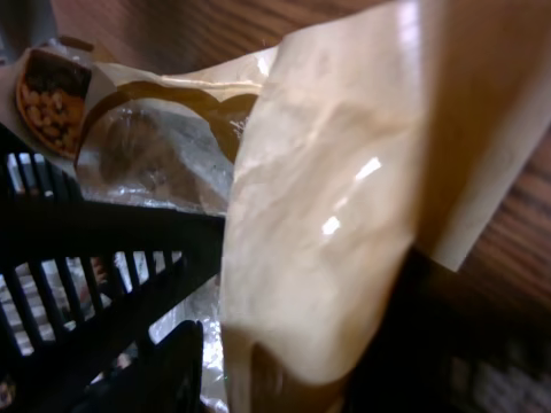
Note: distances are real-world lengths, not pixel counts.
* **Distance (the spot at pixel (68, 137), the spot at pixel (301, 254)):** 3.6 inches
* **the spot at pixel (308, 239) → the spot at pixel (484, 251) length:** 1.2 inches
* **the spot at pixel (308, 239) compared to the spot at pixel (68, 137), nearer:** the spot at pixel (308, 239)
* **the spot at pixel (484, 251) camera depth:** 2.4 inches
